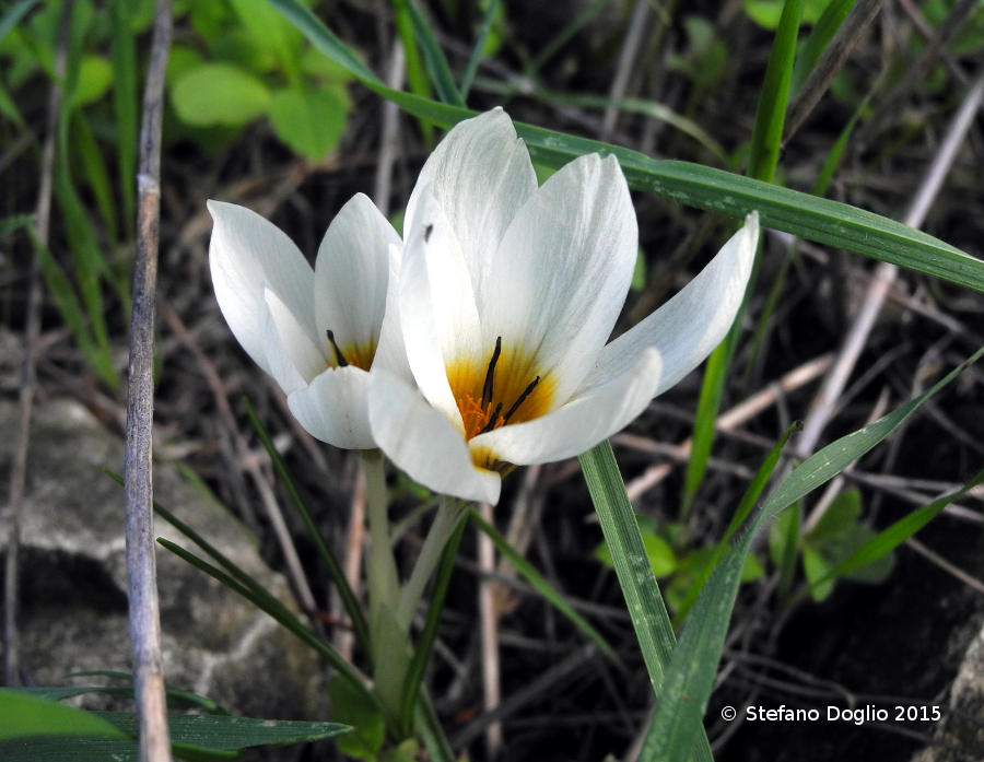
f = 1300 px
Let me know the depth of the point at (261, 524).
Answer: It's 8.3 inches away.
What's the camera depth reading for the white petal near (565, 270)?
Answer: 5.8 inches.
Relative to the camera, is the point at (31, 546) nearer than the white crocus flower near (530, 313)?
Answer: no
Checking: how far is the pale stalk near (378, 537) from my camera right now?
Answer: 6.3 inches or so.
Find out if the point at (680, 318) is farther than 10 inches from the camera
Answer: no
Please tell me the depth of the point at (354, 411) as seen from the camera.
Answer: The depth is 5.3 inches.
